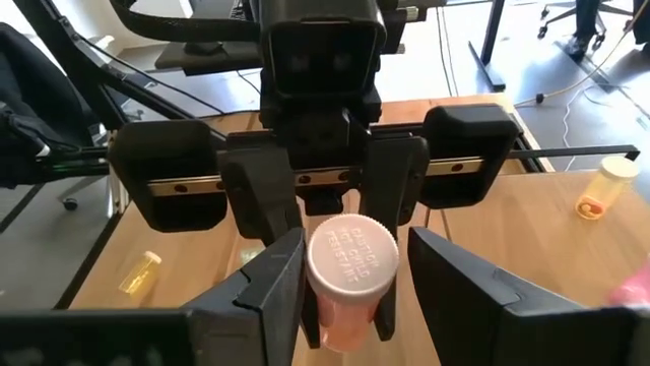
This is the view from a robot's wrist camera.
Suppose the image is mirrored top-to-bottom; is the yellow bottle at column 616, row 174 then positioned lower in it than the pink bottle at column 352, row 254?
yes
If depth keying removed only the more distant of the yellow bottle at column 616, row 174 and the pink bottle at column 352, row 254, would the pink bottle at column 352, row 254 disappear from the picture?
no
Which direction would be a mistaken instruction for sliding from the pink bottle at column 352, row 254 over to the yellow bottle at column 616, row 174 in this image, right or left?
left
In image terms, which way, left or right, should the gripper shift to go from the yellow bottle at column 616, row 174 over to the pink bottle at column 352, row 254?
left
